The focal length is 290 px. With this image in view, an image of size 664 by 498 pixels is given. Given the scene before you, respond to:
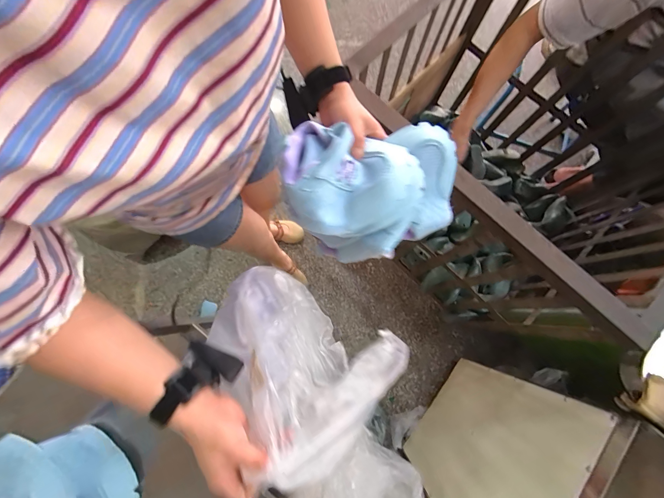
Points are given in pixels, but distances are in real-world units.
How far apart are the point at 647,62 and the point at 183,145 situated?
1.01 m

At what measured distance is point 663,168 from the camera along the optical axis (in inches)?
29.68

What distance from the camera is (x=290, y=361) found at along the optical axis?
0.42 m

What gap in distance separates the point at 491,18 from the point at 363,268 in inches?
36.29

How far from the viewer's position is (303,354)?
0.45m

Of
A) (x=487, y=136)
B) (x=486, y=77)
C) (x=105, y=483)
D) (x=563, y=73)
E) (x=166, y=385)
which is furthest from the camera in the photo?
(x=487, y=136)

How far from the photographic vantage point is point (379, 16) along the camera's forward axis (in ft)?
5.18

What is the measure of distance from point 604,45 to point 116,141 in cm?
105.9

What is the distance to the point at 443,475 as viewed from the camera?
75.1 centimetres

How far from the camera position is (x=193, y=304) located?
120.1cm

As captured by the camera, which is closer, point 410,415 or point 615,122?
point 615,122

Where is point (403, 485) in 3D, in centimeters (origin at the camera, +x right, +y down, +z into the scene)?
(17.1, 56.7, 69.8)

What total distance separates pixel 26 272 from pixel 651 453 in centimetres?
93.0

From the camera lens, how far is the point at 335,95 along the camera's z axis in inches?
15.12

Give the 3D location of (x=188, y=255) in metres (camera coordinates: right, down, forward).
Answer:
(-0.616, 0.027, 1.253)

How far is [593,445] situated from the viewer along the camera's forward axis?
52.2 cm

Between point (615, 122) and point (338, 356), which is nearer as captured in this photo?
point (338, 356)

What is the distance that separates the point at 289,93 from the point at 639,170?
0.98 meters

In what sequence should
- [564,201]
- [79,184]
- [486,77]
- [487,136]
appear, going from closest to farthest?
[79,184] < [486,77] < [564,201] < [487,136]

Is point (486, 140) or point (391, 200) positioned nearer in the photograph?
point (391, 200)

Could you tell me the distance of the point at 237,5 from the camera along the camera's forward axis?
21.6cm

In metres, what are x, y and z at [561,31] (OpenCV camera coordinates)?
(0.480, -0.454, 0.609)

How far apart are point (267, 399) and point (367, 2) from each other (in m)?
2.00
